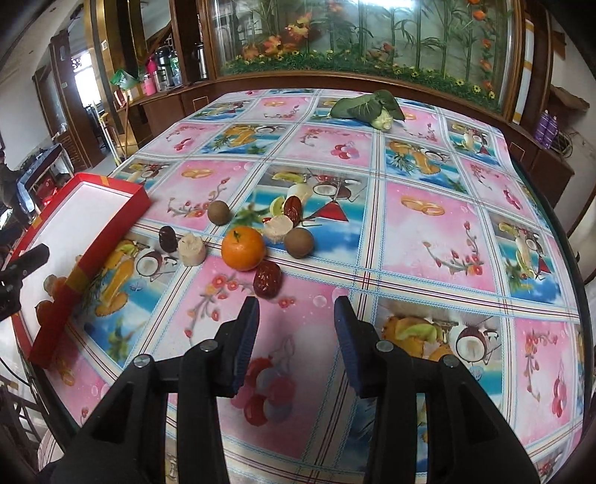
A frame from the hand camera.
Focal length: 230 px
How far is point (197, 103) from where the picture was taken? Measure in m. 1.178 m
Give the depth of point (298, 244) relative to the camera. Measure in m. 0.170 m
ok so point (124, 127) and point (472, 282), which one is further away from the camera in this shot Point (124, 127)
Along the camera's viewing axis, how much farther is point (252, 162) than point (340, 222)? Measure in m. 0.075 m
What's the depth of point (396, 320) in this frame? Measure in m. 0.145 m
